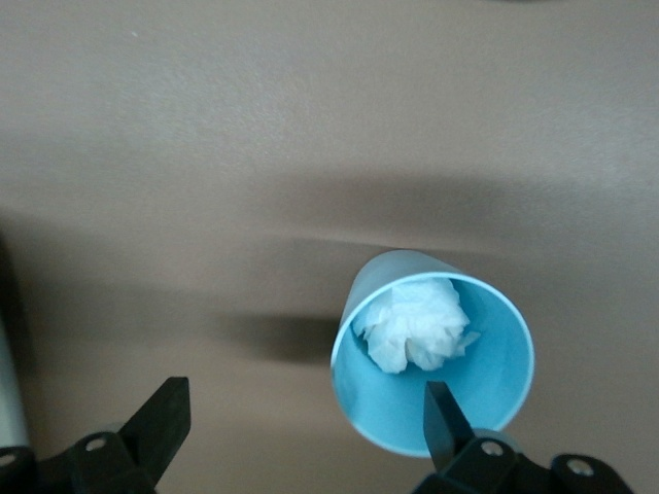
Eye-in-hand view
How far ahead along the tool axis is the greyer blue cup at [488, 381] from the TCP?
The forward distance from the fingertips along the tool axis to the greyer blue cup is 11 mm.
What translation, sideways and vertical only, points the jaws at the greyer blue cup?
Aligning the claw with the greyer blue cup in the gripper's own frame takes 79 mm right and 4 mm up.
